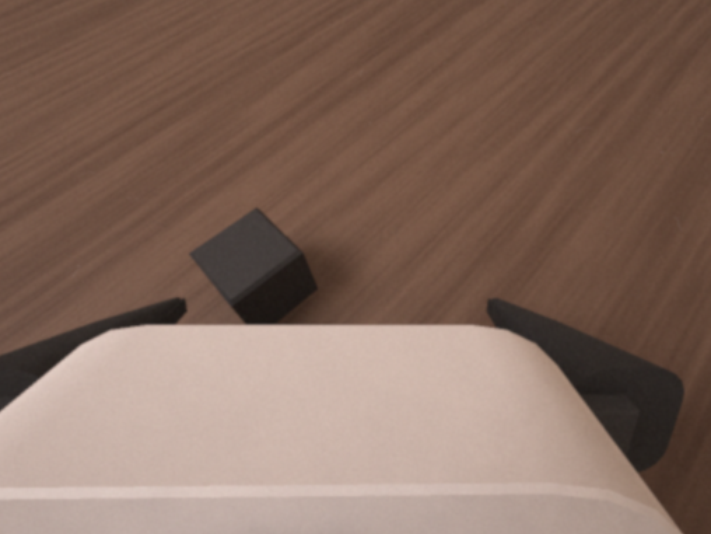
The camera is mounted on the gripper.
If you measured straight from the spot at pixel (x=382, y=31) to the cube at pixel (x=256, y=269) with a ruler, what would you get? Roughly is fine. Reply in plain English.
My estimate is 23 cm.

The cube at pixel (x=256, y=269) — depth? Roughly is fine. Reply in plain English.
The depth is 15 cm.

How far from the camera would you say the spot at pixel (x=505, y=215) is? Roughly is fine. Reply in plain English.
I'd say 19 cm.

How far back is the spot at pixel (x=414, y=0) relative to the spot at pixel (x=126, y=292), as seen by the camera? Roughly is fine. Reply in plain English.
Roughly 12 cm farther from the camera.

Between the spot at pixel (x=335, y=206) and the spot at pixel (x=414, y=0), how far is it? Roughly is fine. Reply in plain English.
22 cm

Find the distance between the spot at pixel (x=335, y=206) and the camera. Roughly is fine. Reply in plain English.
Roughly 20 cm.

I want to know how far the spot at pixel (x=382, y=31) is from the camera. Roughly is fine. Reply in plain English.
It's roughly 29 cm from the lens.

